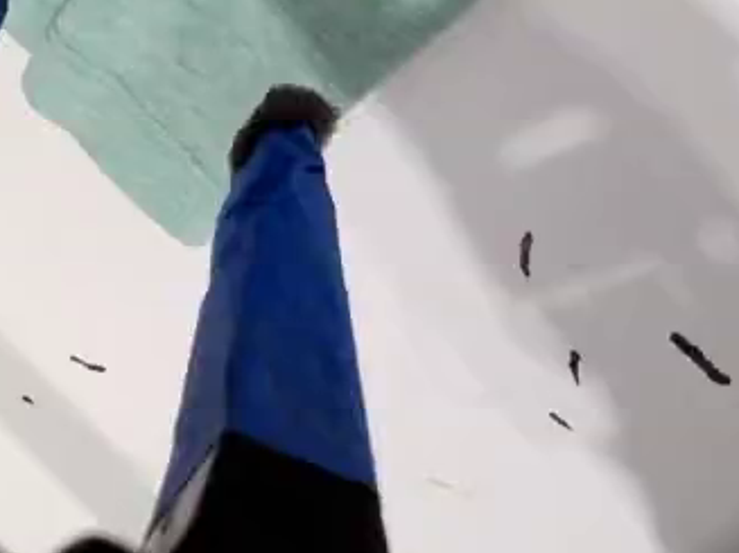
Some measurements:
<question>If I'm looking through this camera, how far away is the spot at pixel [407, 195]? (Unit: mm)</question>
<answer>225</answer>
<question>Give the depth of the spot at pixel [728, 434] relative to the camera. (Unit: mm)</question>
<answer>240</answer>
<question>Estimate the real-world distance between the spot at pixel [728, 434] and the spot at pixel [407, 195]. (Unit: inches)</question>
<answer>3.2</answer>
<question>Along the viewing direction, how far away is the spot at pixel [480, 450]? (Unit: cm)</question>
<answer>26.5</answer>
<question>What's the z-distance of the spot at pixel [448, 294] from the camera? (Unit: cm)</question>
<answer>23.8</answer>
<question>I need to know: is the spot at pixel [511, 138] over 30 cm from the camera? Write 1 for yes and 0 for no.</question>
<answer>0</answer>
